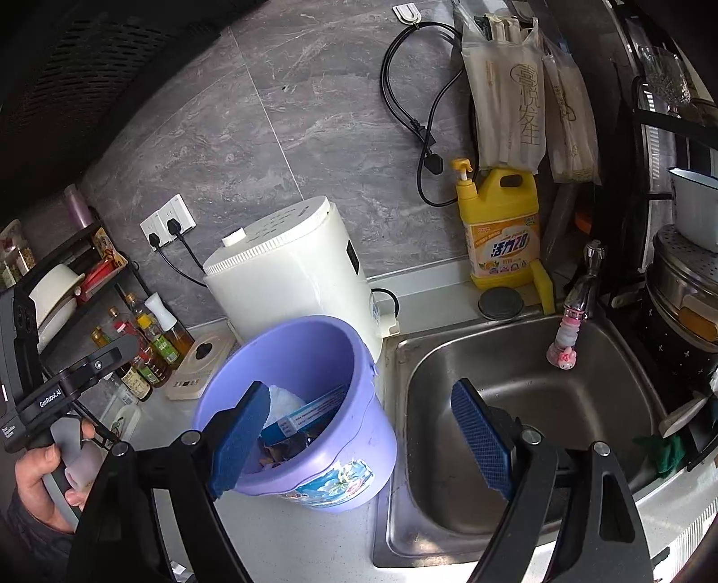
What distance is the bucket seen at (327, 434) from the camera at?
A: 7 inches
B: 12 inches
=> A
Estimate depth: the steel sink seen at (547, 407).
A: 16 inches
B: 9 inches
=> A
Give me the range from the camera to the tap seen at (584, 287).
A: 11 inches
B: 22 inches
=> A
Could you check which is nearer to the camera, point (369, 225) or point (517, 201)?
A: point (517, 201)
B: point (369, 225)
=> A
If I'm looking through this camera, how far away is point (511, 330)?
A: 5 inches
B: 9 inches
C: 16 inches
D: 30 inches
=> C
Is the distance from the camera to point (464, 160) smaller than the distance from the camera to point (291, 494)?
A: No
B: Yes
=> A
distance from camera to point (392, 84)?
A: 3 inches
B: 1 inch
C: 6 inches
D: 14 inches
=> D
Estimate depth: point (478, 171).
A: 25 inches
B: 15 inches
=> B
